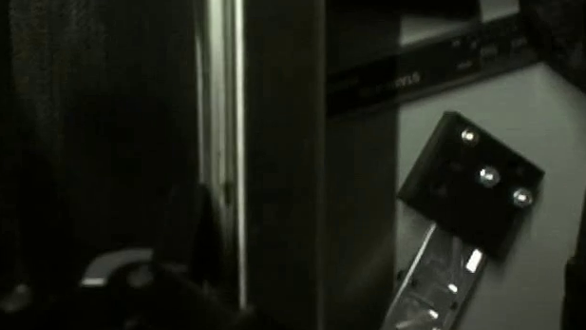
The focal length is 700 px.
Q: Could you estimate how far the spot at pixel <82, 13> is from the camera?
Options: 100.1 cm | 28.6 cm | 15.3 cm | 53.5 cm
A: 100.1 cm
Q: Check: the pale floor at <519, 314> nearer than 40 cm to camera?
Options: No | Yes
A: Yes
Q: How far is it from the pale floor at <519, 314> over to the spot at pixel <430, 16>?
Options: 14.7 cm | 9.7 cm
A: 9.7 cm
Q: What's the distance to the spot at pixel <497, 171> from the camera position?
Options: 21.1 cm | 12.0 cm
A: 21.1 cm
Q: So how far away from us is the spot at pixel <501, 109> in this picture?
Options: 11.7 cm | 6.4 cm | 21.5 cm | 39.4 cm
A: 21.5 cm
